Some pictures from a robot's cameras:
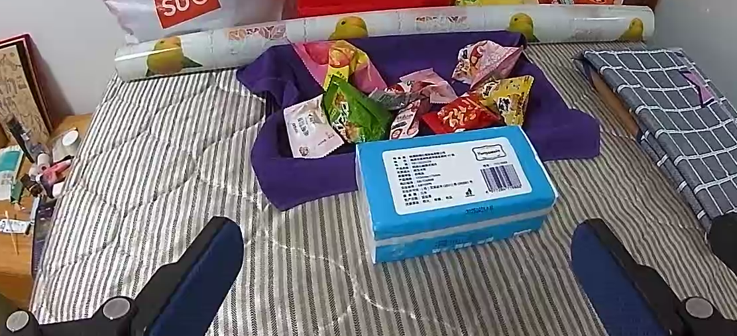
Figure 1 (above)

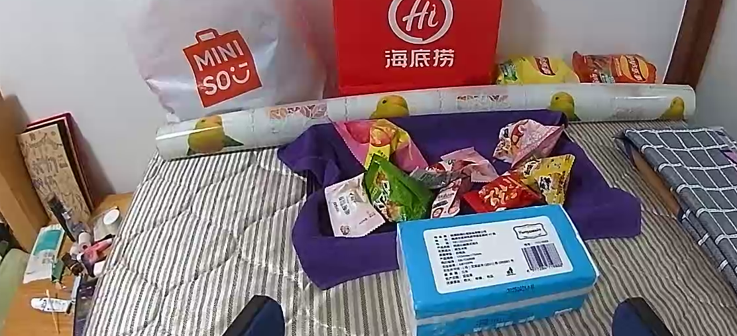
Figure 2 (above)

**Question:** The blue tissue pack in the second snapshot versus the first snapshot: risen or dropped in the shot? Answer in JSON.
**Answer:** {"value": "dropped"}

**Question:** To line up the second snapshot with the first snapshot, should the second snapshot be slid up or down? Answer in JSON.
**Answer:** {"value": "up"}

